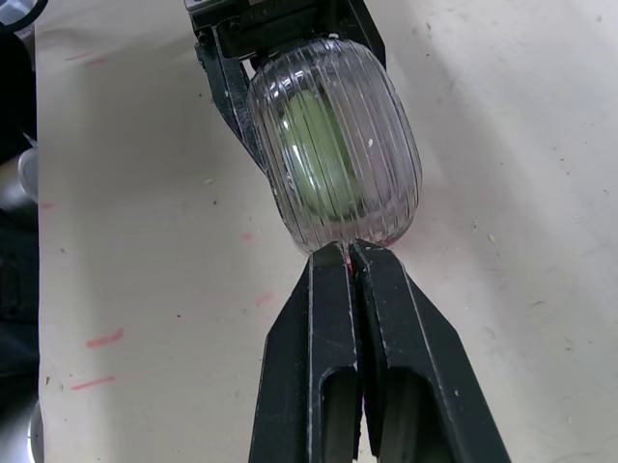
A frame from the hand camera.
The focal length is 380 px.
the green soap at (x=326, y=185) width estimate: 2.1 centimeters
